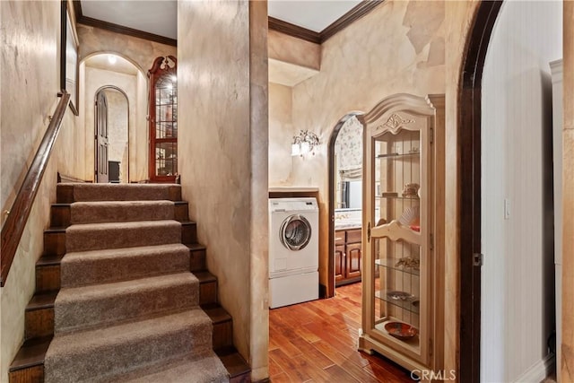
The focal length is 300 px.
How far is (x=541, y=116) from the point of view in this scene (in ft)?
6.86

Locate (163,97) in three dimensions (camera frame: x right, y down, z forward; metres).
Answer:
(-2.03, -1.55, 4.89)

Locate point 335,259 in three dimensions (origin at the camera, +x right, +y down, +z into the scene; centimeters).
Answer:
(64, 90, 390)

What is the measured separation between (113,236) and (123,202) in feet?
1.46

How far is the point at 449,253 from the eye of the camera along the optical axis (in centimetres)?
165

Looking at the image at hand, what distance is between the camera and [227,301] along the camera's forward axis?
7.07 ft

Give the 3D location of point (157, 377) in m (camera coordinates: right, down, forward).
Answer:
(-0.75, 1.07, 1.72)

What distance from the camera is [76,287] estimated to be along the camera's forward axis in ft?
6.73

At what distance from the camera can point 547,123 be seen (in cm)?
215

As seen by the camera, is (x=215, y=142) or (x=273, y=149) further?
(x=273, y=149)

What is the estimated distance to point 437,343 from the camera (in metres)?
1.96

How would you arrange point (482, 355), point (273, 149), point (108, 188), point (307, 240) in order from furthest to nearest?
1. point (273, 149)
2. point (307, 240)
3. point (108, 188)
4. point (482, 355)

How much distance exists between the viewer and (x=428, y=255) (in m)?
2.03

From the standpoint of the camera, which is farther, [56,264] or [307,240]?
[307,240]

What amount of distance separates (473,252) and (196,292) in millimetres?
1835

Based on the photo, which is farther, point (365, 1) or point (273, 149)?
point (273, 149)

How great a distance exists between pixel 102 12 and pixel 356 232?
14.5 feet

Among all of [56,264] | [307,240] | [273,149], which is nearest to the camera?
[56,264]

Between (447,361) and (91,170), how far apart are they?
643cm

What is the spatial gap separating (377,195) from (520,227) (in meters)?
0.96

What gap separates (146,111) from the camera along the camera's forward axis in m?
5.20

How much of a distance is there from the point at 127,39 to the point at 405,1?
384cm

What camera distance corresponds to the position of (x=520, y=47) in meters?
1.86
